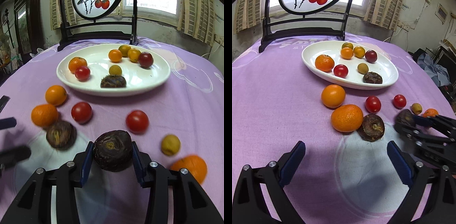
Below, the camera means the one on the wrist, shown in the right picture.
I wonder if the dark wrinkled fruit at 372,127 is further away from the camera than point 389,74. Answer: no
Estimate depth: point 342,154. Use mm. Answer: 135 mm
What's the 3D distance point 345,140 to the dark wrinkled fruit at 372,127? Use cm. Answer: 4 cm
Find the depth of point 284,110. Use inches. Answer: 6 in
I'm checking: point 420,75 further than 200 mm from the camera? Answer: yes
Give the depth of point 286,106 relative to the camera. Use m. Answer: 0.16 m
